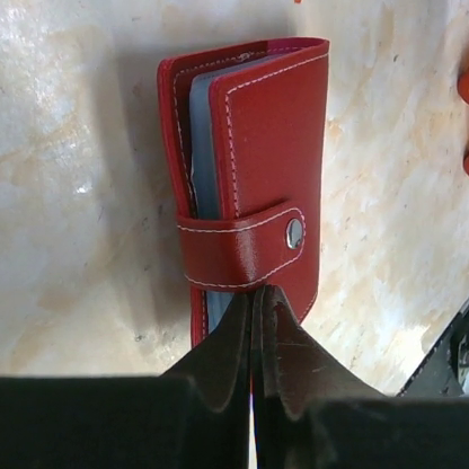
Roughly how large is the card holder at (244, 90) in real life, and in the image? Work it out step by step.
Physical span: about 7.2 cm
Edge pixels: (239, 45), (272, 283)
Span in pixels = sqrt((272 - 239)^2 + (283 - 45)^2) = 240 px
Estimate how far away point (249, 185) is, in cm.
13.6
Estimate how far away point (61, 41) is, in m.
0.120
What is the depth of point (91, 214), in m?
0.140
